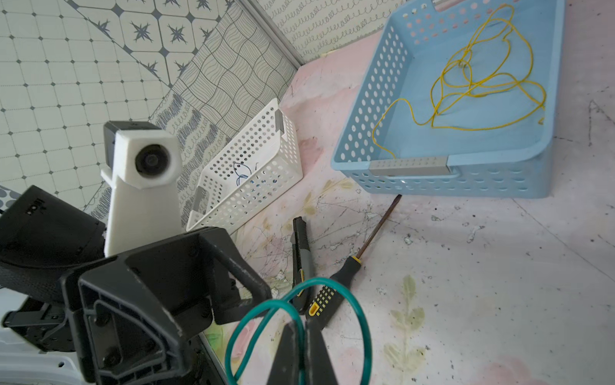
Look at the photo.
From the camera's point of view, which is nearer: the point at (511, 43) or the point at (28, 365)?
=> point at (28, 365)
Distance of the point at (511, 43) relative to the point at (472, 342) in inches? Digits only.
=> 13.5
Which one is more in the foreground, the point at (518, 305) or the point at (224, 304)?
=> point at (224, 304)
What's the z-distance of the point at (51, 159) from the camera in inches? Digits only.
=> 20.0
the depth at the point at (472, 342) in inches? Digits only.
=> 8.9
